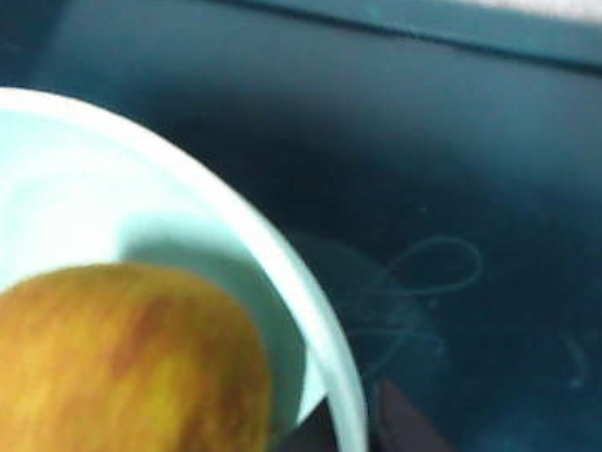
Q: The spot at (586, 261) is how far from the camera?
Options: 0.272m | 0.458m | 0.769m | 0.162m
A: 0.162m
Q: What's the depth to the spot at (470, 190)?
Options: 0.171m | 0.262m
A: 0.171m
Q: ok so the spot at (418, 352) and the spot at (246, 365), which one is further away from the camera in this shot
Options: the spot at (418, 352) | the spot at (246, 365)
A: the spot at (418, 352)
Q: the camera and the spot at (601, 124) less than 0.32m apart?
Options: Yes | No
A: Yes
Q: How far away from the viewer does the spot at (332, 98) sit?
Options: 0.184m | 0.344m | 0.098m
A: 0.184m
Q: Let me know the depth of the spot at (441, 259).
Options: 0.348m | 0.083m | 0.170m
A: 0.170m
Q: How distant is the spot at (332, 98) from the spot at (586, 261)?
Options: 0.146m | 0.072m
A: 0.072m
